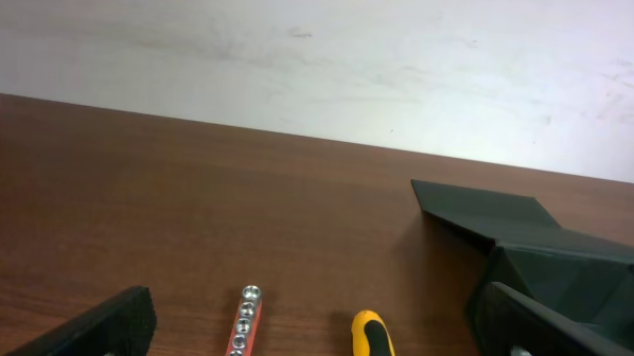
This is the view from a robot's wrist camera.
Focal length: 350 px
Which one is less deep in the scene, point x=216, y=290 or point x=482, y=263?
point x=216, y=290
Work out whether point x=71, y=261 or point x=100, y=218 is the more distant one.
point x=100, y=218
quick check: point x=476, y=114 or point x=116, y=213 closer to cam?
point x=116, y=213
